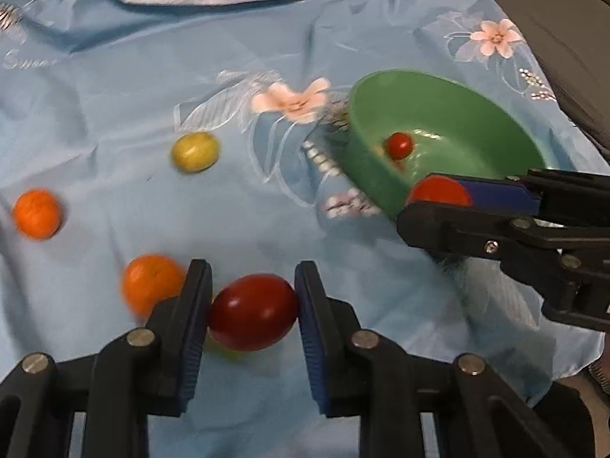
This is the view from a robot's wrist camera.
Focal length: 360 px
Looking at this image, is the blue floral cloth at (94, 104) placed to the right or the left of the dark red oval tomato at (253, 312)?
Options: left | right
left
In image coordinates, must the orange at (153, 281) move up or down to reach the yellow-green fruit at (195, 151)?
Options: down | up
up
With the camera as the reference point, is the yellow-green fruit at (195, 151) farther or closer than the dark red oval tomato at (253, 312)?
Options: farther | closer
farther
